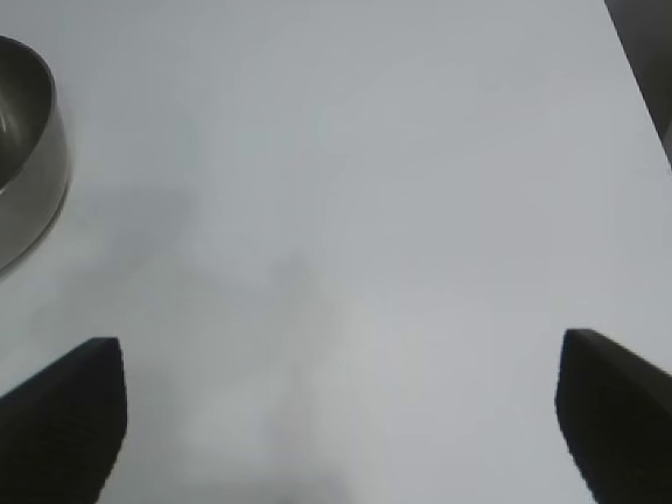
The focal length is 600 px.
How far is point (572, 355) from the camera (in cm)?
11.5
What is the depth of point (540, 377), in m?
0.34
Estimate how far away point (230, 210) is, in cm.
42.1
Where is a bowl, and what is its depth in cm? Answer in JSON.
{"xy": [8, 138], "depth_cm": 45.1}
